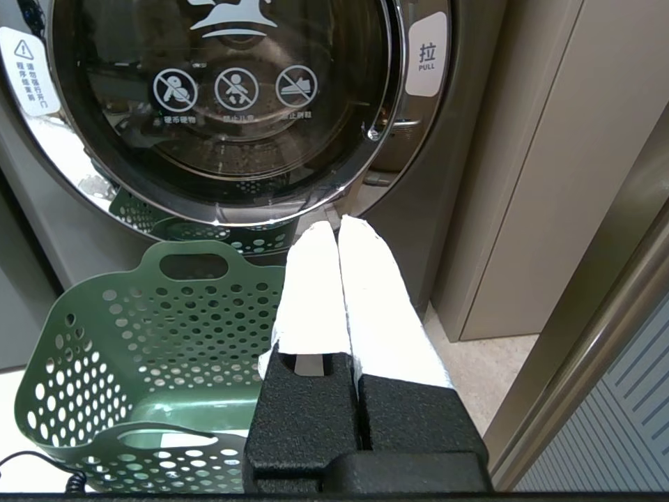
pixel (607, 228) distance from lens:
384 mm
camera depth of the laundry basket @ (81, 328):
652 mm
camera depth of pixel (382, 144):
628 mm
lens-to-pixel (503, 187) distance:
708 mm
